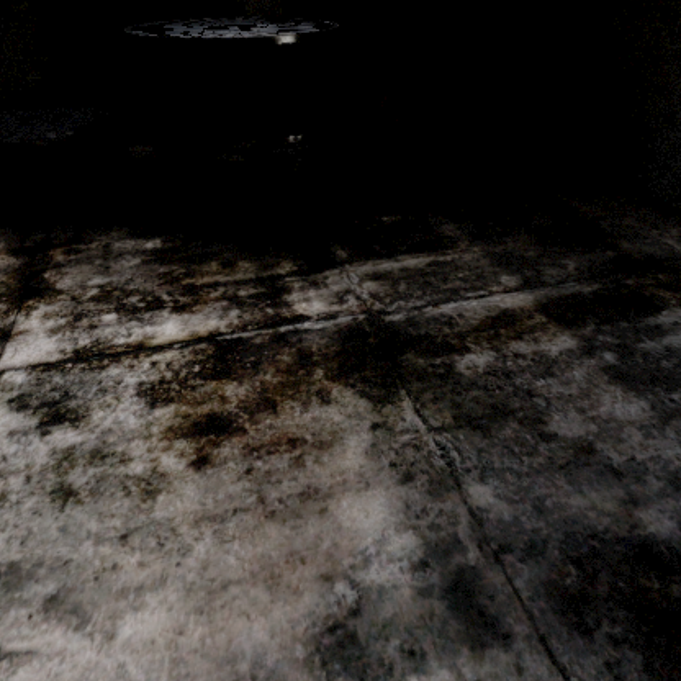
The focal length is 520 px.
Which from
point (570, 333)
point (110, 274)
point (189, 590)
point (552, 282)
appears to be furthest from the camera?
point (110, 274)

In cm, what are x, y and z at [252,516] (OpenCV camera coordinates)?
(-46, 94, 274)

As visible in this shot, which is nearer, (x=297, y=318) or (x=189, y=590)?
(x=189, y=590)

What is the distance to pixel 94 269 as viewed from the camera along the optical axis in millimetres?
5160

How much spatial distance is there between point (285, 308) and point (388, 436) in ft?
5.61

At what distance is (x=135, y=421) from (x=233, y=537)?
1170mm

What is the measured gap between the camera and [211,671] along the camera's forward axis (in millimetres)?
2115

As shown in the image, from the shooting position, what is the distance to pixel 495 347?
3.90m

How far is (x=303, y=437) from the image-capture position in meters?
3.20

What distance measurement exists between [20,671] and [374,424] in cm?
207

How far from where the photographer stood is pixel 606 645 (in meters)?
2.10

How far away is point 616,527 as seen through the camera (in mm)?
2574

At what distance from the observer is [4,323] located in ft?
14.5

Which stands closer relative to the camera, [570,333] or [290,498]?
[290,498]

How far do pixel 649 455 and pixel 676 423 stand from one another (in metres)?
0.40

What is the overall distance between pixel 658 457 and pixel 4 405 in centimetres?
415

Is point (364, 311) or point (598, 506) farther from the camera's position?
point (364, 311)

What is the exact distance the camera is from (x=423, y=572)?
2.43 metres

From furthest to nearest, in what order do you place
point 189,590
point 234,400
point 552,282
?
point 552,282 > point 234,400 > point 189,590

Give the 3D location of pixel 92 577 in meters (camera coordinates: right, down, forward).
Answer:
(-1.18, 1.14, 2.50)

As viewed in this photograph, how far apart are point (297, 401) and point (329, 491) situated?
2.60 ft

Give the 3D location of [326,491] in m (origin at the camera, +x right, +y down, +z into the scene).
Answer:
(-0.07, 0.85, 2.85)

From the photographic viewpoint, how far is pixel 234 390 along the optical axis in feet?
11.8
